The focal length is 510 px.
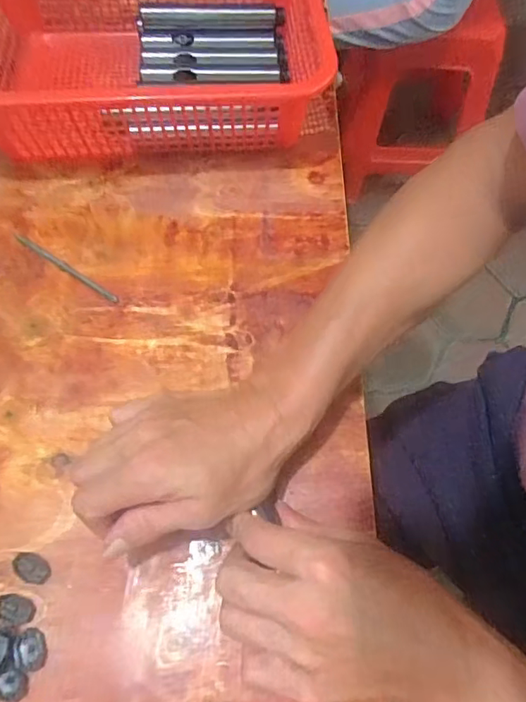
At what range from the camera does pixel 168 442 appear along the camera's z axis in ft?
1.023

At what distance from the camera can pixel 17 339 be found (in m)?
0.416

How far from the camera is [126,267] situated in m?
0.444

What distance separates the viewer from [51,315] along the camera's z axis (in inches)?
16.74

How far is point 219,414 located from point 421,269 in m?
0.161

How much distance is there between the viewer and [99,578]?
344 mm

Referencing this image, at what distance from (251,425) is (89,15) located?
1.647 feet

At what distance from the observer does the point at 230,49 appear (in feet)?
1.749

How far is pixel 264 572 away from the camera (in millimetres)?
287

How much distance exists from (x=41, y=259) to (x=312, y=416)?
27.2cm

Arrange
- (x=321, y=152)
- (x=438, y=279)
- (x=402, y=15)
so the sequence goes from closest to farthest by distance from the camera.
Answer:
(x=438, y=279) → (x=321, y=152) → (x=402, y=15)

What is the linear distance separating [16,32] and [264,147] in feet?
0.995

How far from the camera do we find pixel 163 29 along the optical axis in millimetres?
530

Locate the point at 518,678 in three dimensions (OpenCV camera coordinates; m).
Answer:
(0.130, 0.164, 0.259)

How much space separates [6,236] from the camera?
46.0 centimetres

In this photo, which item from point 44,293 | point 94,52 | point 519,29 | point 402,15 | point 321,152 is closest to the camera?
point 44,293

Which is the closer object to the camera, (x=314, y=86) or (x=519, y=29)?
(x=314, y=86)

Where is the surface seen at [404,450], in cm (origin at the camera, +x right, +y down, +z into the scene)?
(14.9, 10.2, 53.1)

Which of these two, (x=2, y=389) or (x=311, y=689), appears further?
(x=2, y=389)

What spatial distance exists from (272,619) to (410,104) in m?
1.086

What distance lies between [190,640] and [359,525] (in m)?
0.125

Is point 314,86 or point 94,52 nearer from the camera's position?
point 314,86

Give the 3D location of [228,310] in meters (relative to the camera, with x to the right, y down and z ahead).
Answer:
(-0.027, -0.035, 0.426)
